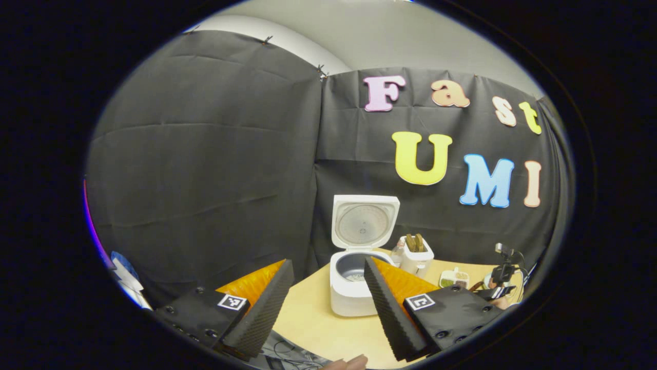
the white rice cooker at (354,288) depth ... 16 inches.
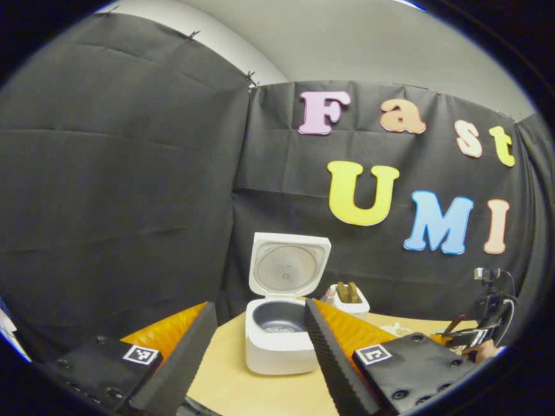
the rice cooker at (280,337) depth ... 17 inches.
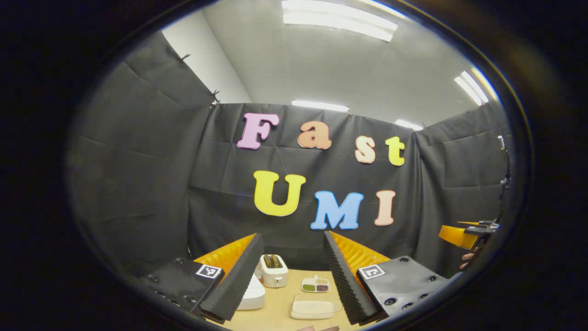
the white toaster at (274,270) depth ... 22 inches.
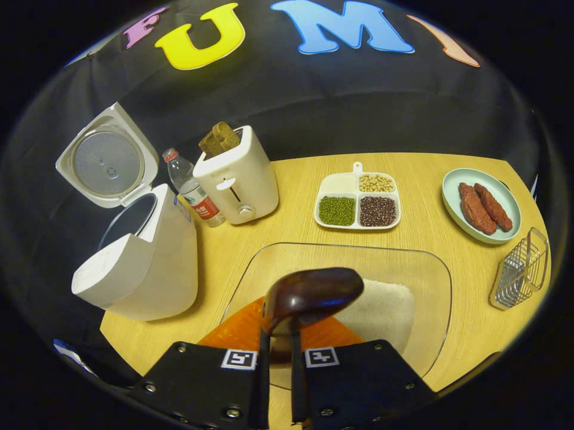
the rice cooker at (145,269) depth ... 7 inches.
